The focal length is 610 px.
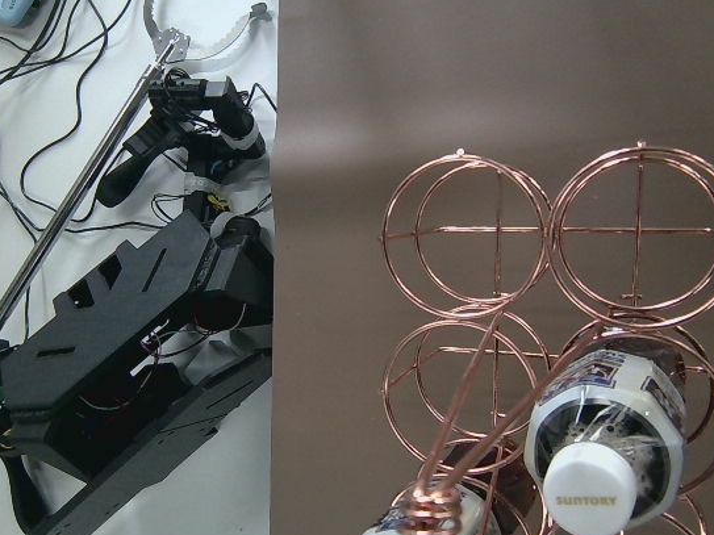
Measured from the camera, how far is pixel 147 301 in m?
0.57

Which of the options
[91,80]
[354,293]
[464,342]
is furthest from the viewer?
[91,80]

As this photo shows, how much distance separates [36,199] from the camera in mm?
818

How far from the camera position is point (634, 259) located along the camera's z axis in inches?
18.16

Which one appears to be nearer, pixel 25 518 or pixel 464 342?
pixel 464 342

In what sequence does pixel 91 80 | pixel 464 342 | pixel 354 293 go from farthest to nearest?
pixel 91 80 → pixel 354 293 → pixel 464 342

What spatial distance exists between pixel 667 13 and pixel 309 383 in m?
0.43

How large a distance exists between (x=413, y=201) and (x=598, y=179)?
6.05 inches

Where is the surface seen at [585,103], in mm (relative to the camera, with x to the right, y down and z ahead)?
(187, -134, 500)

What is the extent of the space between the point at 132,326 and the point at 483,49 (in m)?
0.40

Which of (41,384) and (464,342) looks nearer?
(464,342)

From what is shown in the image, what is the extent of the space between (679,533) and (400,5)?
0.49 metres

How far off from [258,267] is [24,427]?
25.2 cm

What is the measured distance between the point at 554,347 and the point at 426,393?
113mm

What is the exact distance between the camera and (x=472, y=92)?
1.746ft

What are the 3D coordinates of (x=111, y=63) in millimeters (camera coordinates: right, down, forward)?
(-315, -261, 797)

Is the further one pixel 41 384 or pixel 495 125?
pixel 41 384

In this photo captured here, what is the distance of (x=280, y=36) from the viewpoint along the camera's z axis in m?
0.60

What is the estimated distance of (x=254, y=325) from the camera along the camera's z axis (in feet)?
2.20

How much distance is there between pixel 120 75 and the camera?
79.1 centimetres

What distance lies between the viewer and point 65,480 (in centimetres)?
76.1

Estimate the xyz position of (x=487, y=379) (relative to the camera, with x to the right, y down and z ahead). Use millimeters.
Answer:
(109, 93, 506)

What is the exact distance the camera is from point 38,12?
2.781 ft
